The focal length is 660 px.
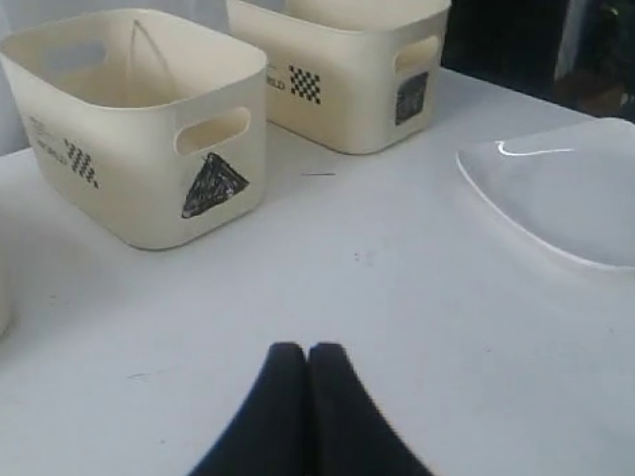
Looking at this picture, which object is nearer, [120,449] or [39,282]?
[120,449]

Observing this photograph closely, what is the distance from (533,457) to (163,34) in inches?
21.28

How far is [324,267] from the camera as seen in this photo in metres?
0.578

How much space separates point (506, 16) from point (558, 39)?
23.1 centimetres

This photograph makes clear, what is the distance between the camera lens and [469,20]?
105.30 inches

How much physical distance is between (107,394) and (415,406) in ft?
0.683

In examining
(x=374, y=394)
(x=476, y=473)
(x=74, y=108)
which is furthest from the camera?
(x=74, y=108)

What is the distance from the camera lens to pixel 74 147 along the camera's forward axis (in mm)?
568

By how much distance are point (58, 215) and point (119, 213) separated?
4.10 inches

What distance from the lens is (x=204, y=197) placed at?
58.1cm

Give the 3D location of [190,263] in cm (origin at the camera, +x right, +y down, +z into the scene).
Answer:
(-11.1, 2.2, 57.9)

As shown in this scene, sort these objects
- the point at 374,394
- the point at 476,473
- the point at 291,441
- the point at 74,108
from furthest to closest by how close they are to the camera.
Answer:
the point at 74,108 → the point at 374,394 → the point at 476,473 → the point at 291,441

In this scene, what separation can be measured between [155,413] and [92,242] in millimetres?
220

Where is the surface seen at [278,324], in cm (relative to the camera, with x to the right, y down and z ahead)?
(-3.0, 6.7, 51.7)

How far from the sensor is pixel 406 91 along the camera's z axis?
2.360 ft

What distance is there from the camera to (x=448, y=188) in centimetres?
69.3

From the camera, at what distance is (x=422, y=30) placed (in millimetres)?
688

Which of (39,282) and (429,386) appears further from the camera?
(39,282)

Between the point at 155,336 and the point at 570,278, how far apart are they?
342 mm

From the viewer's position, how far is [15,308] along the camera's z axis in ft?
1.726

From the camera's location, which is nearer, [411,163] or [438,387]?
[438,387]

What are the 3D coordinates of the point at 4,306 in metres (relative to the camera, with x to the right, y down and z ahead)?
(-0.227, 0.050, 0.481)

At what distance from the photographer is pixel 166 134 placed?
51.7cm
